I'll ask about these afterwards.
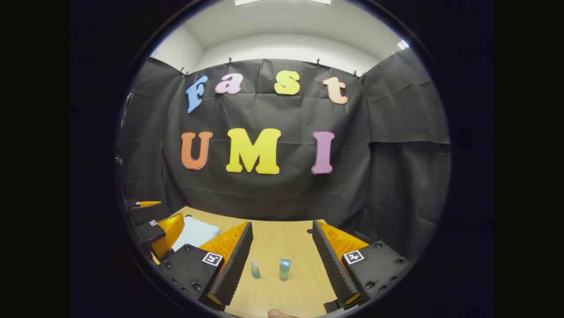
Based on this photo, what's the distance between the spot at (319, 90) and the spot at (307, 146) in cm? around 52.7 cm
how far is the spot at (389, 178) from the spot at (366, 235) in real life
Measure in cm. around 57.7 cm
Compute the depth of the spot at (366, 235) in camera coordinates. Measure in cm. around 87.4 cm
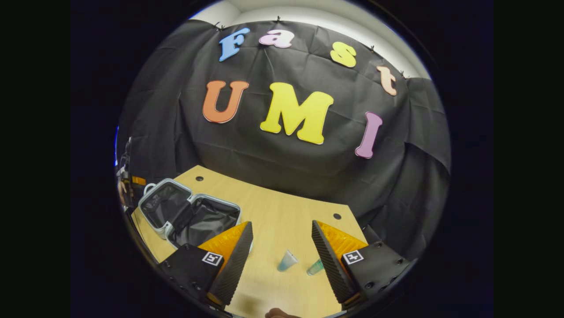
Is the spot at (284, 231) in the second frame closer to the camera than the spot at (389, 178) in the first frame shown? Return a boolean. true
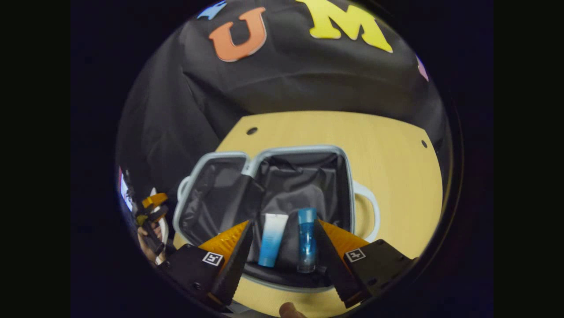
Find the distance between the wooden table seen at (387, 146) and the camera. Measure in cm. around 35.7 cm
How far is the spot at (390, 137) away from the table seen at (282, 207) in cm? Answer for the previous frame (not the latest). around 87.4 cm
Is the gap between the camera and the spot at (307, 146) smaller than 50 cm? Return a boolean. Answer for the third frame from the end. false
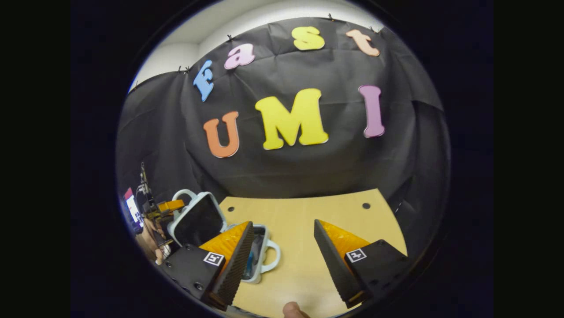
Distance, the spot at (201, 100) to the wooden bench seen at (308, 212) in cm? around 117.6 cm
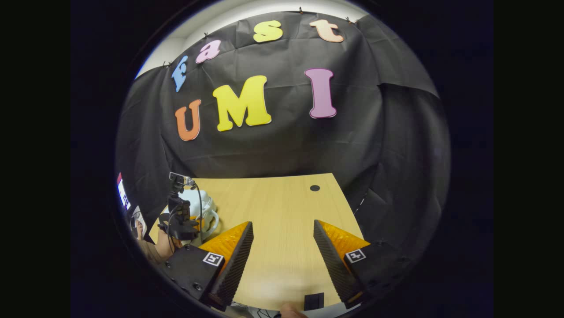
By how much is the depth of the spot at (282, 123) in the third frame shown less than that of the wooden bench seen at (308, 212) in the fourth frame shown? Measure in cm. 14.8 cm
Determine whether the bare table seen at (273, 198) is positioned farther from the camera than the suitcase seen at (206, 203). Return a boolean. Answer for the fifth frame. true
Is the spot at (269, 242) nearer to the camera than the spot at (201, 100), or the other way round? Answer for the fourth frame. the spot at (269, 242)
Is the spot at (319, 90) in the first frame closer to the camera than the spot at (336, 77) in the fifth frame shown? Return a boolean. false
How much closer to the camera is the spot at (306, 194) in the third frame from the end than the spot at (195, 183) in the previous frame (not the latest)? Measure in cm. 84.8 cm
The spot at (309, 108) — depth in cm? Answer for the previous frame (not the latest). around 66.5 cm
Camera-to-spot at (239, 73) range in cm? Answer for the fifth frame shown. around 64.5 cm
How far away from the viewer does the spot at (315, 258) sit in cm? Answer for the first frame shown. around 48.8 cm
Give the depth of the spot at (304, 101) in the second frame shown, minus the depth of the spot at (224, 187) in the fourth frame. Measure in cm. -37.4 cm
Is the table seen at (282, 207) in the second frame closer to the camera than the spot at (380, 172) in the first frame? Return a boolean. true
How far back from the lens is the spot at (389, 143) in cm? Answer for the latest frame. around 73.1 cm
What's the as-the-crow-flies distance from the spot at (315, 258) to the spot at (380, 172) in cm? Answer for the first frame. around 84.6 cm
